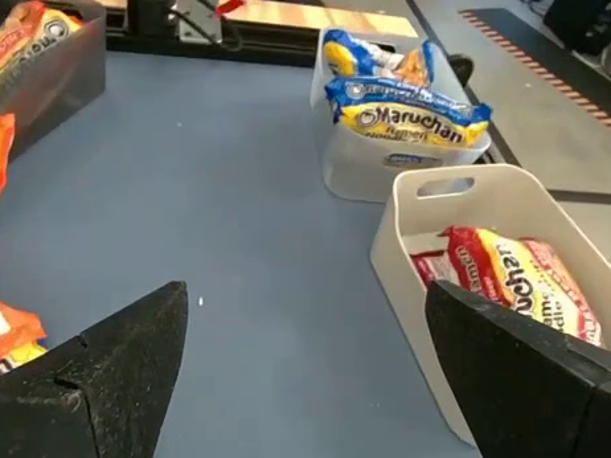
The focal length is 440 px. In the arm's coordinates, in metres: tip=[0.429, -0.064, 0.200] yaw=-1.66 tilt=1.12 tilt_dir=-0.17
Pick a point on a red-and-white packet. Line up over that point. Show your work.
Red-and-white packet: pixel (512, 279)
Spot straight below the gripper: below the image
Offset right in the image ~ 0.154 m
Offset up in the image ~ 0.100 m
Image right, in the arm's axes = (cos(yaw), sin(yaw)) = (cos(-1.66), sin(-1.66)) = (-0.089, -0.996)
Image up, in the arm's axes = (-sin(yaw), cos(yaw)) = (0.996, -0.089)
Move = offset right * image right + offset up * image up = 0.154 * (-0.089, -0.996) + 0.100 * (0.996, -0.089) = (0.086, -0.162) m
Target = tip + move = (0.429, -0.064) + (0.086, -0.162) = (0.515, -0.226) m
Distance to move = sqrt(0.086**2 + (-0.162)**2) = 0.183 m
Lined up to begin with (within 0.02 m)? 0.183 >= 0.02, so no
